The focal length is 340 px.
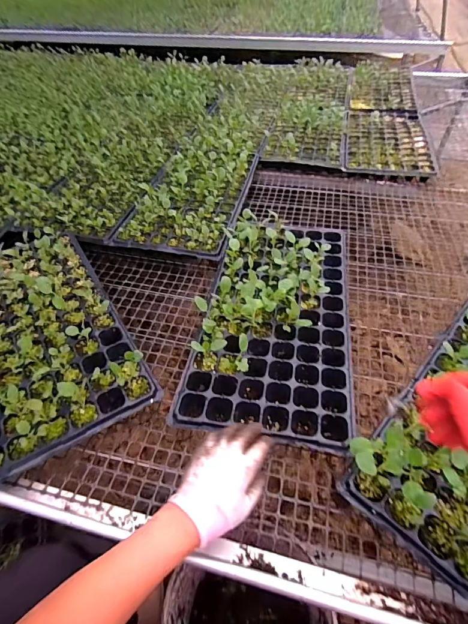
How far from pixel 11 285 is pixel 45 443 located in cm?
36.2

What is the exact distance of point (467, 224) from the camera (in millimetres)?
1330

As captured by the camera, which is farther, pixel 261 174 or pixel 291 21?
pixel 291 21

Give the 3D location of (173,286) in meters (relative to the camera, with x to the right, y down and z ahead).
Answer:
(-0.138, -0.058, 0.773)

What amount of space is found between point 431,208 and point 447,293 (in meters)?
0.393

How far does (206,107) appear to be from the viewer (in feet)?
4.232

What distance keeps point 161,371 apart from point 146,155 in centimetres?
75.1

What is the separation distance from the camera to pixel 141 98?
1.339 metres

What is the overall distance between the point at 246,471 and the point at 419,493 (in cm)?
20.9

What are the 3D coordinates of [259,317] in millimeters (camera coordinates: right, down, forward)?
(48, 11, 643)

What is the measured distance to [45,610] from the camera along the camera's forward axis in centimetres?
31.6

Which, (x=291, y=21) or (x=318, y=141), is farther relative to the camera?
(x=291, y=21)

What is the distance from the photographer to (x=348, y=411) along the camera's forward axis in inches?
20.41

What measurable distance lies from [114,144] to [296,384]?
3.181 ft

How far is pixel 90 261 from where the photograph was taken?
81.8 cm

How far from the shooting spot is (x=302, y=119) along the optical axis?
1.210 metres

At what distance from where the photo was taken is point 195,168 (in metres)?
1.007

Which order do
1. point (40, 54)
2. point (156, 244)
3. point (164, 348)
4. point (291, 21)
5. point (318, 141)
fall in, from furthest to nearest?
point (291, 21) > point (40, 54) > point (318, 141) > point (156, 244) > point (164, 348)

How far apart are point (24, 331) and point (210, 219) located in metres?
0.484

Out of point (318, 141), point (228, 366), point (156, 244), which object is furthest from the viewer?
point (318, 141)

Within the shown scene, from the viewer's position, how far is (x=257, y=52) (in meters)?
1.842

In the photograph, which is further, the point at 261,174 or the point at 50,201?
the point at 261,174

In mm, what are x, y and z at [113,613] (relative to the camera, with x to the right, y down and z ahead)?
(-114, 285, 322)
